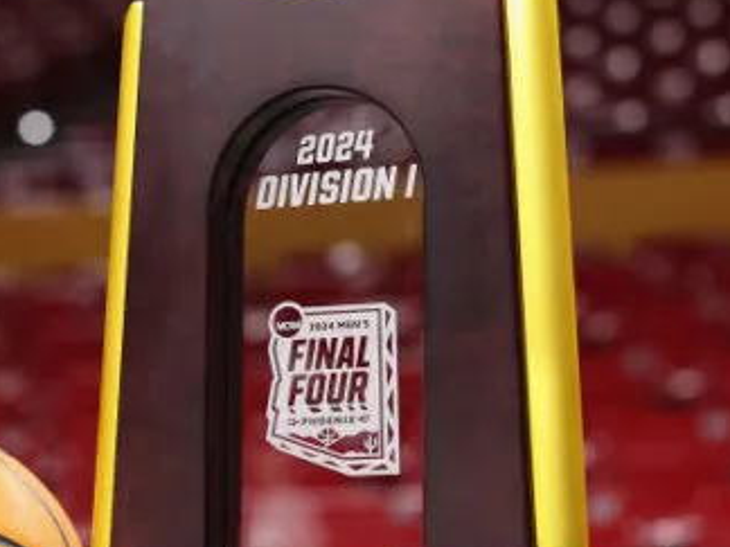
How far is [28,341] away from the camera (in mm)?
6762

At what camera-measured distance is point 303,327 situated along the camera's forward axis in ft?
4.48

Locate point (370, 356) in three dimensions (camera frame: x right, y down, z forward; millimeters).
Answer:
(3, 48, 1346)

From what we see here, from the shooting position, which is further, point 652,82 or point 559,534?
point 652,82

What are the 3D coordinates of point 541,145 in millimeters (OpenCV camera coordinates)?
(95, -69, 1266)

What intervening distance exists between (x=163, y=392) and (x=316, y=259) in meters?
0.12

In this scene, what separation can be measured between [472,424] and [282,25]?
0.25 m

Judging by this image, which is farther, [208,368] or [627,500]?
[627,500]

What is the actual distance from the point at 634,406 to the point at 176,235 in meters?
4.30

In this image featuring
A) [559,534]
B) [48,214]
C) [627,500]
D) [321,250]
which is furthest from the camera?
[48,214]

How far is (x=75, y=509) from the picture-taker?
4837mm

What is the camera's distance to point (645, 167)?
7.68 m

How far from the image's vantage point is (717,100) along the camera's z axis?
27.2 feet

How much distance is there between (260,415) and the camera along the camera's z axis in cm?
137

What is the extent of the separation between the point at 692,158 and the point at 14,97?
346 centimetres

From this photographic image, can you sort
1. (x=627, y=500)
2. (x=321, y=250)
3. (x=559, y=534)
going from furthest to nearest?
1. (x=627, y=500)
2. (x=321, y=250)
3. (x=559, y=534)

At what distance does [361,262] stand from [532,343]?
0.11 metres

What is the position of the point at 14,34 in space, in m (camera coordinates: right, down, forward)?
(-1.63, -1.11, 10.85)

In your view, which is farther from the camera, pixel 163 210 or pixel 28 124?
pixel 28 124

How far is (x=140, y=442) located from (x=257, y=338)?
0.30 ft

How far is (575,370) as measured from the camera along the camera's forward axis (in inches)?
49.8

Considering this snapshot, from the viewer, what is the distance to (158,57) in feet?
4.48

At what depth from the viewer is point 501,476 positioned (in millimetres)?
1242
